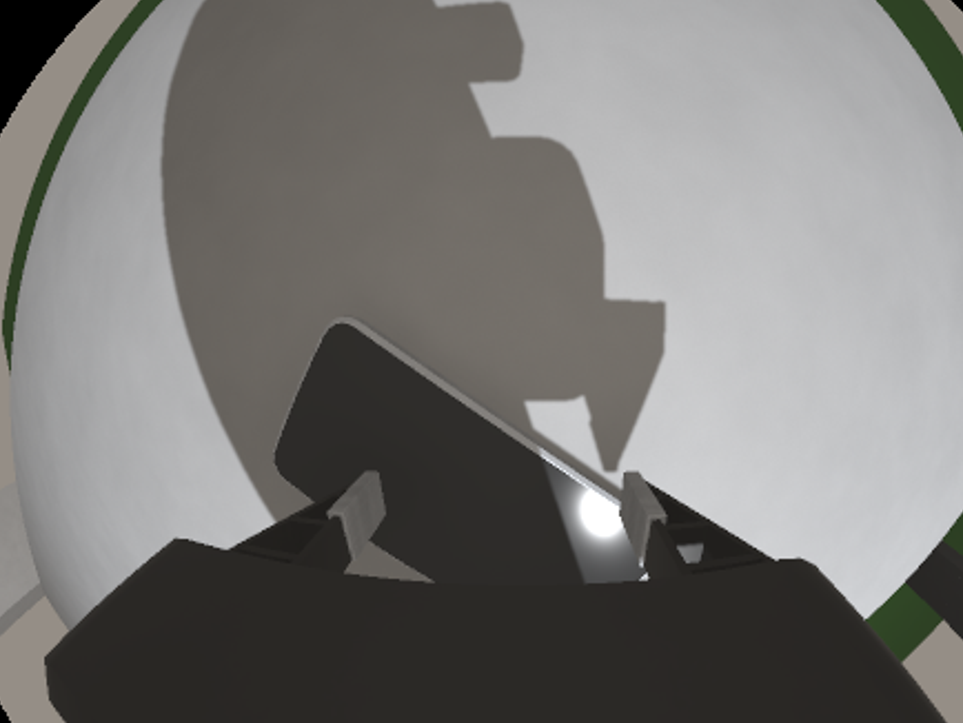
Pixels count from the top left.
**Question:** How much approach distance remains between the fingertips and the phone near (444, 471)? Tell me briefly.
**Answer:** Approx. 0.8 cm.

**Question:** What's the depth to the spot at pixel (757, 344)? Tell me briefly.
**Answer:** Around 11.5 cm.

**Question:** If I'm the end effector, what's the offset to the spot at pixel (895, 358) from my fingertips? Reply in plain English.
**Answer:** 18.4 cm right, 5.2 cm up and 1.4 cm forward in the gripper frame.

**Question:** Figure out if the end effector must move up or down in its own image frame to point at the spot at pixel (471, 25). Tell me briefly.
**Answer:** In the picture, up.

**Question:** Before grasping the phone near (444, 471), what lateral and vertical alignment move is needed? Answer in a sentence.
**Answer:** The offset is 1.9 cm left and 0.5 cm up.

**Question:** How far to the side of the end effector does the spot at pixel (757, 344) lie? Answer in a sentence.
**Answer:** I'd say 9.3 cm right.

